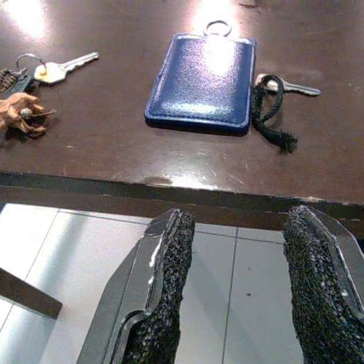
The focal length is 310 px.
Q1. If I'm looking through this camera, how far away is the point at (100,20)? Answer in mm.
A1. About 291 mm.

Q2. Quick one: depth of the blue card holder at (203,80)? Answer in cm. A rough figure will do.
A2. Estimated at 22 cm.

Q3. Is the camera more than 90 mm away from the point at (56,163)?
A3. yes

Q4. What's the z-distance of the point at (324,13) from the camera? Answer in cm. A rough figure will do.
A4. The point at (324,13) sits about 28 cm away.

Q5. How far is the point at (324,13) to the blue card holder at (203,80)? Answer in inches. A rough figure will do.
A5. Somewhere around 6 in.

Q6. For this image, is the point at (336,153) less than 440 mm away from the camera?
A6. yes

